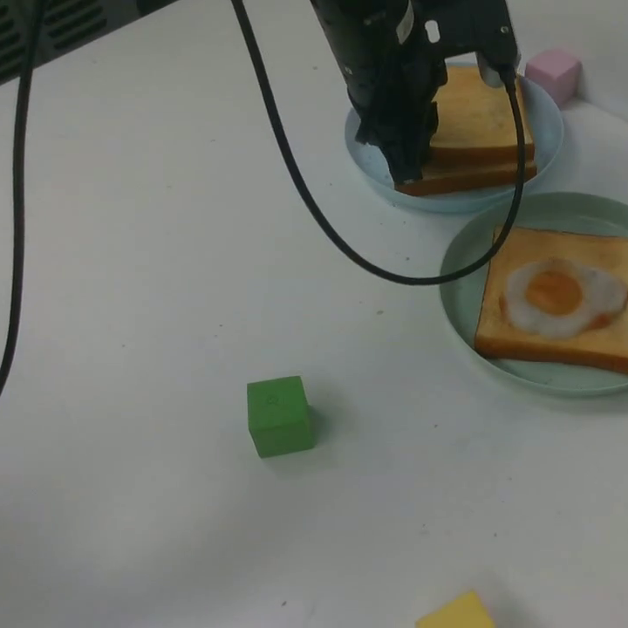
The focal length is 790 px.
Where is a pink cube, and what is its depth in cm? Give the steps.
Position in the image: (556, 66)
Opposite edges: (537, 55), (575, 89)
Span in the image = √((575 - 537)² + (89 - 55)²) = 51 px
Real span ≈ 4.6 cm
Distance = focal length · real span / span in the image = 790 · 4.6 / 51 = 71.3 cm
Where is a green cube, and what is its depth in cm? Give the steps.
Position in the image: (280, 426)
Opposite edges: (271, 380), (285, 453)
Span in the image = √((285 - 271)² + (453 - 380)²) = 74 px
Real span ≈ 4.7 cm
Distance = focal length · real span / span in the image = 790 · 4.7 / 74 = 50.2 cm
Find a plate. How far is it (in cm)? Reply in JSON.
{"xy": [571, 212], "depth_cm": 62.2}
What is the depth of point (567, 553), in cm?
46.1
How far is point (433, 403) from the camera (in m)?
0.53
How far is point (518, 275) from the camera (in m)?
0.57
